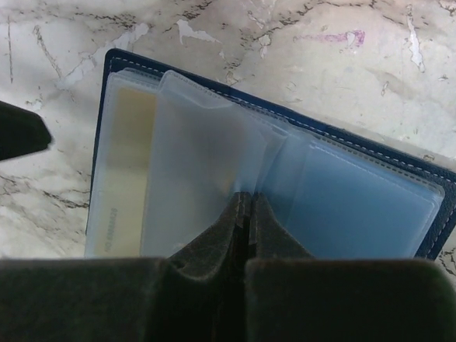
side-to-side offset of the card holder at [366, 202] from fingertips right by 0.046 m
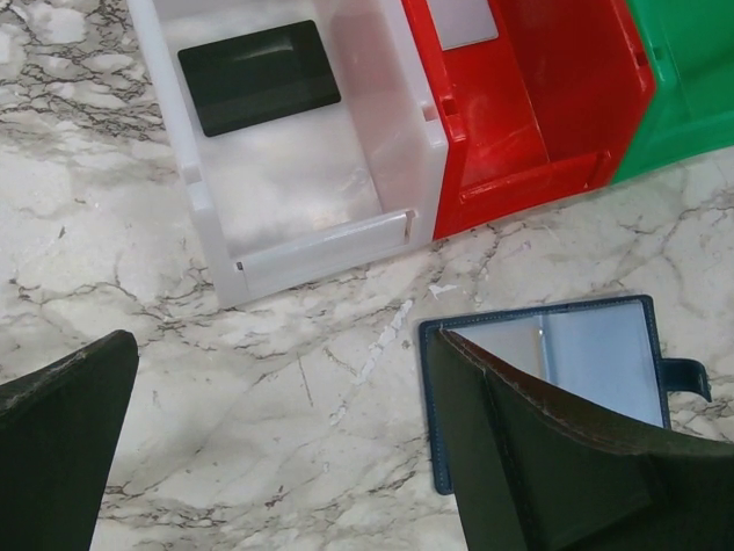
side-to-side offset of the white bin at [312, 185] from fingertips right by 0.011 m
